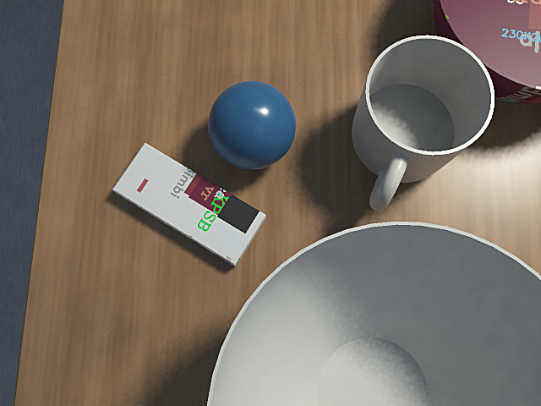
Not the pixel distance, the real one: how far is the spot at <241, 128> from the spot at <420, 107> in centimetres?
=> About 13.3 cm
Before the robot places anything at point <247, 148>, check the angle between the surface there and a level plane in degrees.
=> About 50 deg
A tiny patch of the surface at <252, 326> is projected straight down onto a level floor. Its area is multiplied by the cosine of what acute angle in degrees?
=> About 69 deg
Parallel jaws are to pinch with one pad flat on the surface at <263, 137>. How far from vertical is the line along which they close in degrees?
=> About 38 deg
